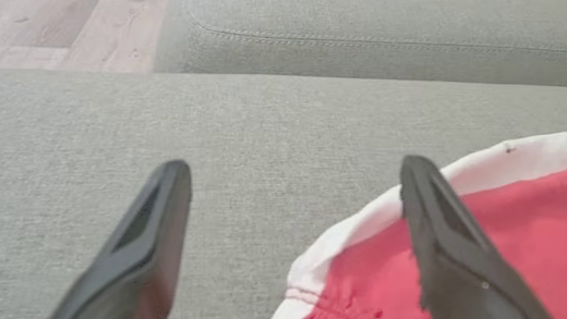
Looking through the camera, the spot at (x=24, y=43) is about 1.186 m away.
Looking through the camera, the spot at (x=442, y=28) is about 0.556 m away.
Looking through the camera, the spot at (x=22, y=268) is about 0.217 m away.
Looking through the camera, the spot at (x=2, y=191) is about 0.256 m away.
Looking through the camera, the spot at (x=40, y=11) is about 1.332 m away.
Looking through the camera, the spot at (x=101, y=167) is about 0.274 m away.
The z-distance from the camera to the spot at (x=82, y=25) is 1.290 m.
